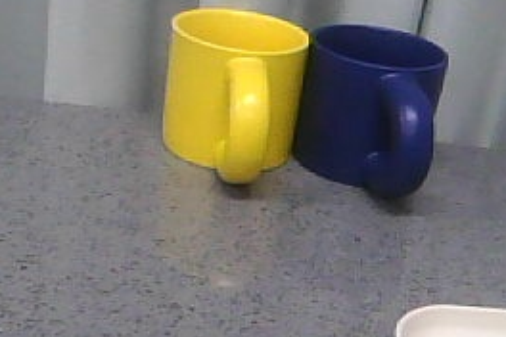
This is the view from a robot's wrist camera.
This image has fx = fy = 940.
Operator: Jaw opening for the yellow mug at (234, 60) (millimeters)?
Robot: I'd say 83 mm.
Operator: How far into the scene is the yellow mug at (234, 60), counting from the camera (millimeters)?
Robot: Maybe 559 mm.
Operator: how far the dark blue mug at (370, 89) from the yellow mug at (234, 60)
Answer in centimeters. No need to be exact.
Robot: Roughly 8 cm in a straight line.
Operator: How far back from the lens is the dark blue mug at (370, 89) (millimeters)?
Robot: The depth is 568 mm.
